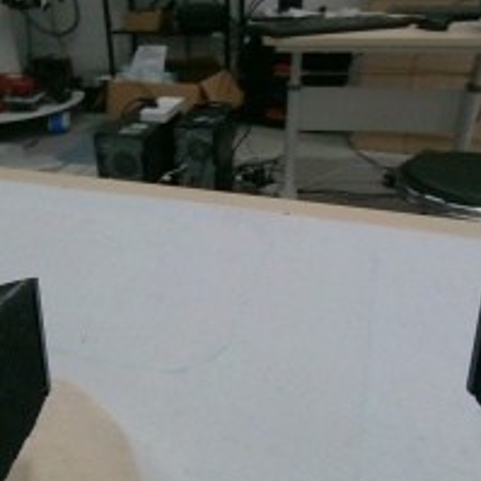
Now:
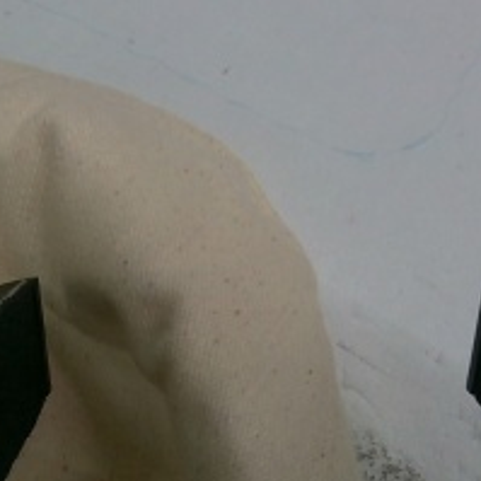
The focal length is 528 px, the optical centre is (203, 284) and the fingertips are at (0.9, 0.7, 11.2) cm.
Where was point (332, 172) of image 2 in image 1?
[161, 386]
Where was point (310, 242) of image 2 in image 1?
[150, 434]
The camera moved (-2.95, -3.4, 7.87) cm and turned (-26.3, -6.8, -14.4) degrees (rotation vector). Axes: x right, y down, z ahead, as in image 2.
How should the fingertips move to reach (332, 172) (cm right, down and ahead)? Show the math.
In image 1: (161, 386)
Lens distortion: small
Corrected for the turn = (161, 386) rotated by (26.3, 6.8, 14.4) degrees = (231, 135)
Parallax in x = 231 - 332 = -101 px
Pixels from centre = 231 - 203 = 28 px
Depth = (focal length * move right - pixels from centre * move ahead) / parallax = (528 * (-2.95) - 28 * 7.87) / (-101) = (-1557.6 - 220.36) / (-101) = -1777.96 / (-101) = 17.6 cm
Right of the camera = (x - centre x) * depth / focal length = (332 - 203) * 17.6 / 528 = 4.3 cm
Down from the camera = (y - centre y) * depth / focal length = (172 - 284) * 17.6 / 528 = -3.7 cm
From the fingertips = (right, down, depth) - fingertips = (4.3, -3.7, 17.6) - (0.9, 0.7, 11.2) = (3.4, -4.4, 6.4) cm
Between the fingers? no
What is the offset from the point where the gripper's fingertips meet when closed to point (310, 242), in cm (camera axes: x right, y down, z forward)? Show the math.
In image 1: (150, 434)
Lens distortion: small
Corrected for the turn = (150, 434) rotated by (26.3, 6.8, 14.4) degrees = (209, 179)
Parallax in x = 209 - 310 = -101 px
Pixels from centre = 209 - 203 = 6 px
Depth = (focal length * move right - pixels from centre * move ahead) / parallax = (528 * (-2.95) - 6 * 7.87) / (-101) = (-1557.6 - 47.22) / (-101) = -1604.82 / (-101) = 15.9 cm
Right of the camera = (x - centre x) * depth / focal length = (310 - 203) * 15.9 / 528 = 3.2 cm
Down from the camera = (y - centre y) * depth / focal length = (242 - 284) * 15.9 / 528 = -1.3 cm
From the fingertips = (right, down, depth) - fingertips = (3.2, -1.3, 15.9) - (0.9, 0.7, 11.2) = (2.3, -2.0, 4.7) cm
Between the fingers? no
